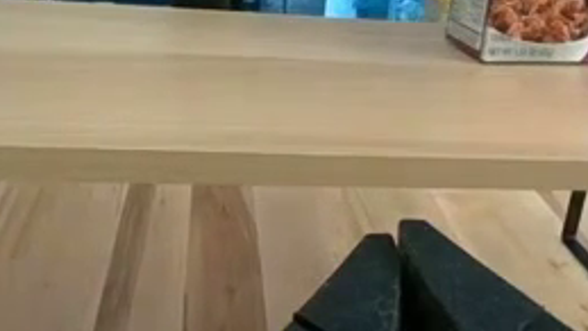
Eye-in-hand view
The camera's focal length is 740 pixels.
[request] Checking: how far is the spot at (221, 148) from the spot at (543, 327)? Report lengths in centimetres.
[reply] 17.3
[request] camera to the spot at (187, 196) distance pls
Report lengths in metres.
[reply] 0.533
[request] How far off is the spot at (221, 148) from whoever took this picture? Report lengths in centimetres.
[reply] 23.6
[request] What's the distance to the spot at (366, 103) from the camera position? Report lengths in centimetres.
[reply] 28.7
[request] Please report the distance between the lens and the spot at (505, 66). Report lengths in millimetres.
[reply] 354
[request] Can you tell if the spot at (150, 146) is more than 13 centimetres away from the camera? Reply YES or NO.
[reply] YES
